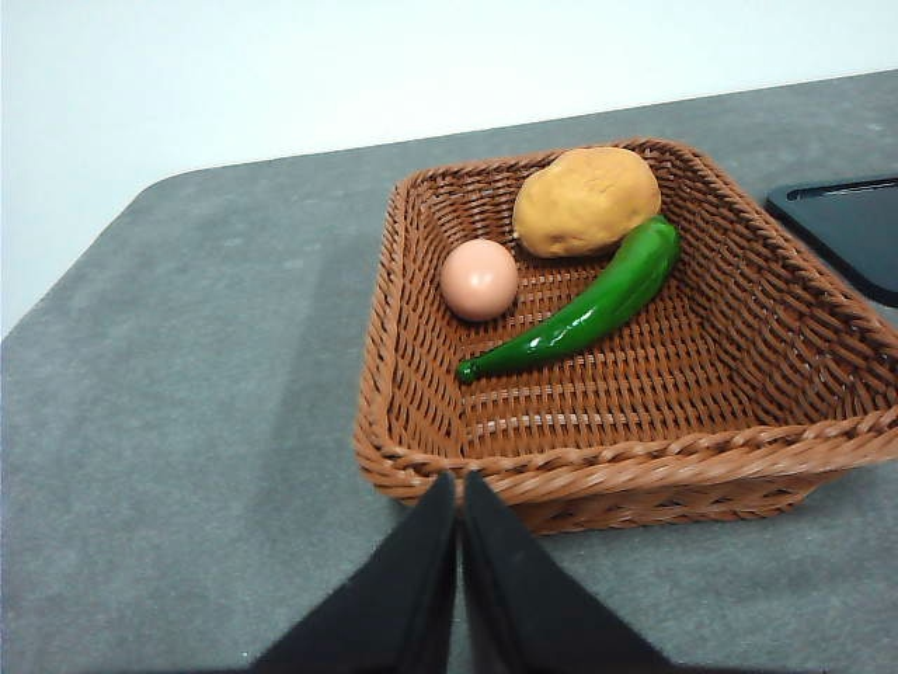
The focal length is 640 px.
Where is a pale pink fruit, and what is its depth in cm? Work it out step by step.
Position in the image: (477, 278)
Endpoints: (441, 280), (517, 280)
Span in the image = 517 - 441 = 76 px
True span ~ 4.1 cm
Distance = focal length * true span / span in the image = 640 * 4.1 / 76 = 34.5 cm
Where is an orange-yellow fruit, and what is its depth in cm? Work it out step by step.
Position in the image: (588, 201)
Endpoints: (522, 245), (644, 160)
Span in the image = sqrt((644 - 522)**2 + (245 - 160)**2) = 149 px
True span ~ 8.9 cm
Distance = focal length * true span / span in the image = 640 * 8.9 / 149 = 38.2 cm
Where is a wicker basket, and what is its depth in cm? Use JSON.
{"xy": [423, 465], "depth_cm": 20.3}
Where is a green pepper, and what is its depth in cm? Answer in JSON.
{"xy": [582, 313], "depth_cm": 31.6}
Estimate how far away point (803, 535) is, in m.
0.238
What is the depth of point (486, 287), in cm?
33.7
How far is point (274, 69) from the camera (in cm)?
64.6
